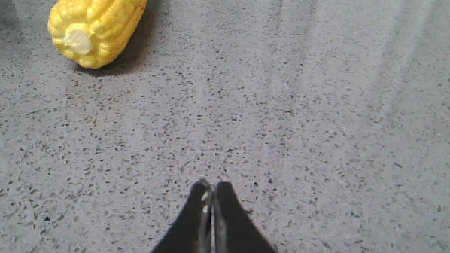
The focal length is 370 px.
Input: Side of the corn @ (94, 19) with respect to the end effector: left or right?
Output: left
Input: From the tips of the fingers, how far forward along the approach axis is the corn @ (94, 19)? Use inches.
Output: 5.2 inches
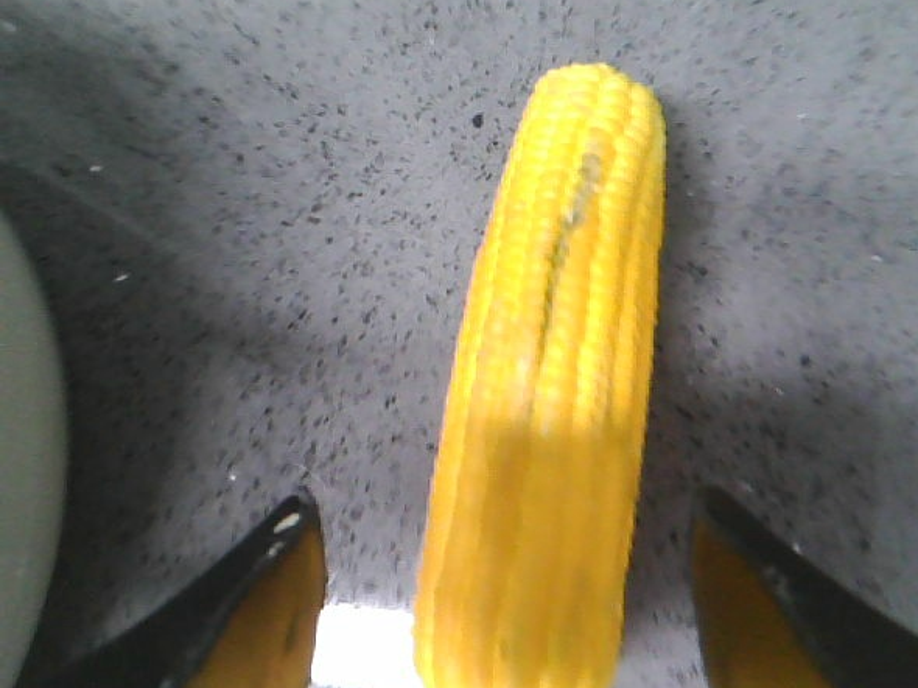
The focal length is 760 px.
Input: From the tips of the fingers, how far forward along the approach axis is the corn @ (545, 421)? Use inches.
Output: 2.0 inches
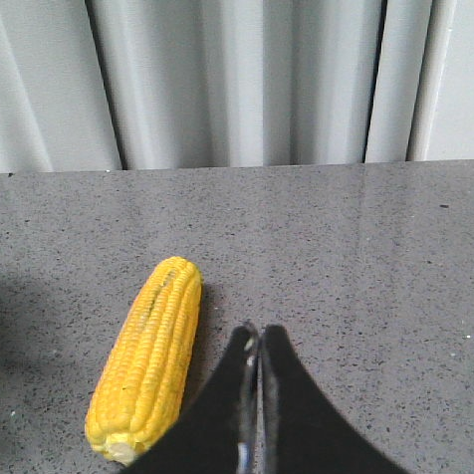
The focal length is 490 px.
Input: From the tips of the fingers, how far forward along the approach axis is the corn @ (136, 400)? Use inches.
Output: 4.6 inches
